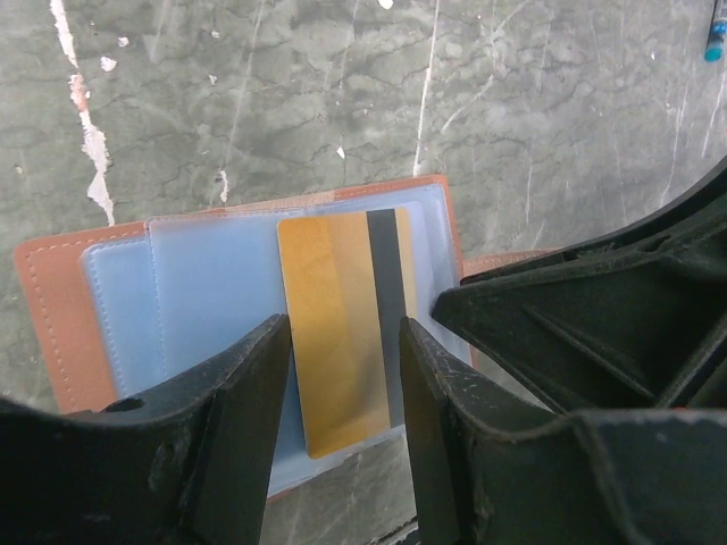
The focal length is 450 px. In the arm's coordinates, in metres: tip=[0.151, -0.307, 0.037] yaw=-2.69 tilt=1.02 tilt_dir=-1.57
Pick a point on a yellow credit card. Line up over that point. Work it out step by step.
Yellow credit card: pixel (335, 307)
Spot straight below the gripper: (341, 327)
Gap right in the picture ≈ -0.002 m
Gap up in the picture ≈ 0.007 m
Picture right, in the arm's axes = (cos(yaw), sin(yaw)) = (cos(-2.69), sin(-2.69)) = (-0.900, -0.436)
Picture up, in the arm's axes = (-sin(yaw), cos(yaw)) = (0.436, -0.900)
Move = gap right × picture right + gap up × picture up = -0.002 × (-0.900, -0.436) + 0.007 × (0.436, -0.900) = (0.005, -0.005) m
Goal = tip + move = (0.151, -0.307) + (0.005, -0.005) = (0.156, -0.312) m
Distance to move = √(0.005² + (-0.005)²) = 0.007 m
Lined up to begin with (within 0.02 m)? 0.007 < 0.02, so yes
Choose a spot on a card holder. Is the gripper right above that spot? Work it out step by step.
Card holder: pixel (55, 304)
Spot straight below the gripper: (341, 327)
Gap right in the picture ≈ -0.086 m
Gap up in the picture ≈ 0.010 m
Picture right, in the arm's axes = (cos(yaw), sin(yaw)) = (cos(-2.69), sin(-2.69)) = (-0.900, -0.436)
Picture up, in the arm's axes = (-sin(yaw), cos(yaw)) = (0.436, -0.900)
Move = gap right × picture right + gap up × picture up = -0.086 × (-0.900, -0.436) + 0.010 × (0.436, -0.900) = (0.082, 0.028) m
Goal = tip + move = (0.151, -0.307) + (0.082, 0.028) = (0.233, -0.279) m
Distance to move = √(0.082² + 0.028²) = 0.087 m
Lined up (within 0.02 m)? 0.087 ≥ 0.02, so no
